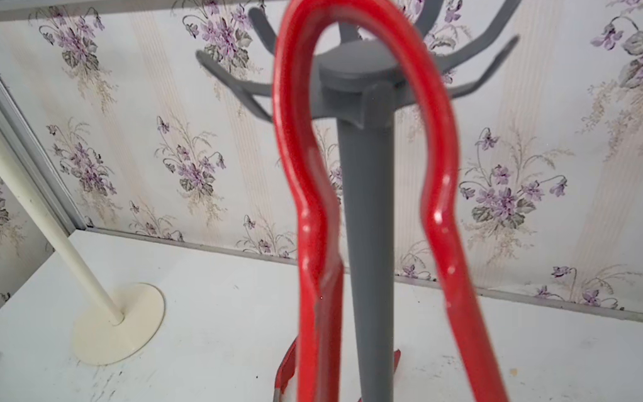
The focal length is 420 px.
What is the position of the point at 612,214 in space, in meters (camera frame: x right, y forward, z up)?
(0.339, 0.516, -0.018)

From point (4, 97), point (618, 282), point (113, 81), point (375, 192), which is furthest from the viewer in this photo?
point (4, 97)

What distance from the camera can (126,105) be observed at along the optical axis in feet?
2.077

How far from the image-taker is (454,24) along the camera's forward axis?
468 millimetres

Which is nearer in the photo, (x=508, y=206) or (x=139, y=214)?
(x=508, y=206)

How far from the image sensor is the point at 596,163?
0.497 m

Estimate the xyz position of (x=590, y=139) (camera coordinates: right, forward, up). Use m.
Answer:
(0.290, 0.487, 0.058)

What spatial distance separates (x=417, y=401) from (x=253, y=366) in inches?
8.10

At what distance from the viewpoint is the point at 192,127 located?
624mm

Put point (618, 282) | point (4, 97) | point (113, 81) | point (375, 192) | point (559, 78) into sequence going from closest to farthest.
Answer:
point (375, 192) < point (559, 78) < point (618, 282) < point (113, 81) < point (4, 97)

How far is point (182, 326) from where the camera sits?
0.586 metres

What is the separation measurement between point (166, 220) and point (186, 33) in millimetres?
325

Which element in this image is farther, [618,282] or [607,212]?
[618,282]

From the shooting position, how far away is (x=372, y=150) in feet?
0.517

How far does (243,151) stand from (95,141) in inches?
10.43

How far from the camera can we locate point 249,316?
586 mm

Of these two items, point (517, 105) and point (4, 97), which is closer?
point (517, 105)

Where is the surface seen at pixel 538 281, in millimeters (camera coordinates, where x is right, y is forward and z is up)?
(296, 590, -106)

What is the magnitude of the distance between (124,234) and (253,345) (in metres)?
0.388

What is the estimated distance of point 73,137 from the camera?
2.301ft

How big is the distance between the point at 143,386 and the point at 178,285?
0.545 feet

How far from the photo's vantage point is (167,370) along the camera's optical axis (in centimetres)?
53.2

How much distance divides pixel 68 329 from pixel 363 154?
0.630m
